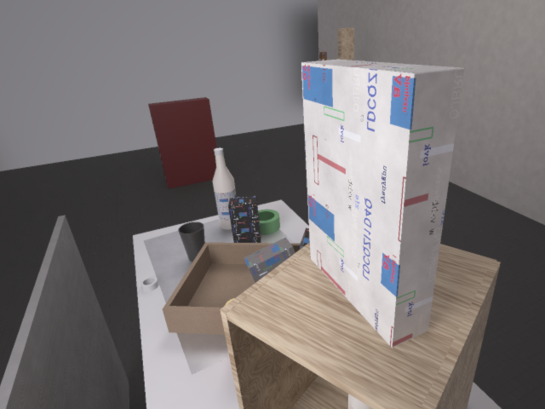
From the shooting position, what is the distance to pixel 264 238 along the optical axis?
4.181 feet

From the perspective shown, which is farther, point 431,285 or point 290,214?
point 290,214

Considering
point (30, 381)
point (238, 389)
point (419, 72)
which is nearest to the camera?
point (419, 72)

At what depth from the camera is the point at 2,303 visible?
225.7 centimetres

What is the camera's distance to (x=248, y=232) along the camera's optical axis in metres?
1.211

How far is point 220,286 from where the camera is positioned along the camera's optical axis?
1.043 m

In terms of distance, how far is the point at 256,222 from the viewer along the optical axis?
3.924ft

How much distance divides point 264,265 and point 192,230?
345 millimetres

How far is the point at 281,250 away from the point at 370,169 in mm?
648

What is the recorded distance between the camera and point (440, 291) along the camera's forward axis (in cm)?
46.2

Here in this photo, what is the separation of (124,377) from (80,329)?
1.921 ft

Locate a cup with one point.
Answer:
(193,239)

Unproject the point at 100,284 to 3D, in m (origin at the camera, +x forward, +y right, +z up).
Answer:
(2.338, -1.077, -0.502)

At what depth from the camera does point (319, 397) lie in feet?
2.246

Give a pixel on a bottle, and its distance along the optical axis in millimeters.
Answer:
(223, 189), 1286 millimeters

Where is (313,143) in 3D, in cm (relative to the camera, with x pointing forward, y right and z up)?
(45.6, 5.4, 7.9)

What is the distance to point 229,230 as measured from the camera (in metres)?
1.349

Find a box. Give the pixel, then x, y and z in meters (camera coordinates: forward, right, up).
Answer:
(244, 219), at (1.190, -0.090, -0.050)

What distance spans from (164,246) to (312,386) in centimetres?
76.7

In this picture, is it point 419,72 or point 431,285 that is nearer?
point 419,72
